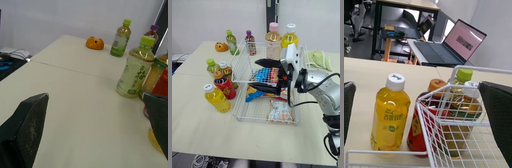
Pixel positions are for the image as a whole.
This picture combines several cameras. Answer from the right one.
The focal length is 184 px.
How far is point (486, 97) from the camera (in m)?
0.097
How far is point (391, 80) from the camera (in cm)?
29.3
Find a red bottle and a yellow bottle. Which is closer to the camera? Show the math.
Red bottle: at (417, 131), depth ~ 33.5 cm
Yellow bottle: at (389, 116), depth ~ 30.3 cm
Compare the depths: 30.3 < 33.5
Answer: yellow bottle
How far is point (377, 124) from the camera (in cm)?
32.0
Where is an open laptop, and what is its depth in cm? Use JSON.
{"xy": [460, 42], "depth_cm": 112.7}
